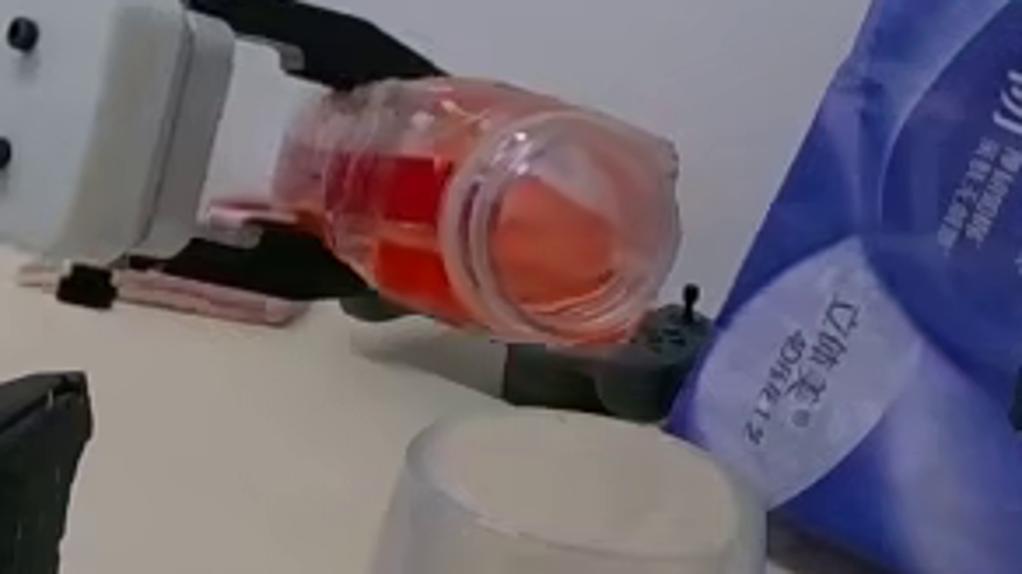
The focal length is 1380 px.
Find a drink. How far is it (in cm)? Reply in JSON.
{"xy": [428, 201], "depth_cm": 25.6}
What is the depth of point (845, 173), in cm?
61.9
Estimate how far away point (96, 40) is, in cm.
23.1
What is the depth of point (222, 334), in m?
0.809
